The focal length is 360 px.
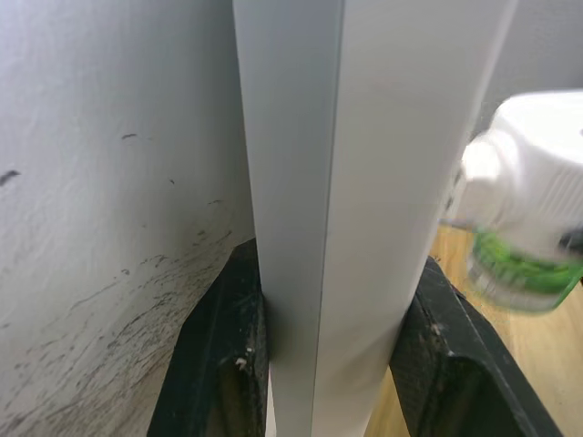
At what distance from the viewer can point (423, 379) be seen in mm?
62

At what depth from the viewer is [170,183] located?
0.076 metres

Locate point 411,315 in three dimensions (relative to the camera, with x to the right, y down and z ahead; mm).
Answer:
(23, 19, 67)

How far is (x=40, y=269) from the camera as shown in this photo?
0.208ft

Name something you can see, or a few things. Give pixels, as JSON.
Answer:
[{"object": "heater", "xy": [524, 183]}]

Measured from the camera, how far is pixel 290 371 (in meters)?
0.078

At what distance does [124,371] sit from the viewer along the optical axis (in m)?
0.088

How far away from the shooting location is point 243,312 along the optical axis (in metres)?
0.064

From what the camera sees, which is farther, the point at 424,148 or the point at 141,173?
the point at 141,173

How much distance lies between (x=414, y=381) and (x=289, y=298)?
0.028 meters

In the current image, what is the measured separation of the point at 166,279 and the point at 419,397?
0.197 feet

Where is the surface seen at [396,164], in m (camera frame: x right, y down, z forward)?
(0.015, -0.007, 0.051)

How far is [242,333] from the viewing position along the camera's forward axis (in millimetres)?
60

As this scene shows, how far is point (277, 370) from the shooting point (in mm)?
81

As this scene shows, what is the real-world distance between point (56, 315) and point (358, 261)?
0.187 feet

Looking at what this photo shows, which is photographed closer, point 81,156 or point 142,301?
point 81,156
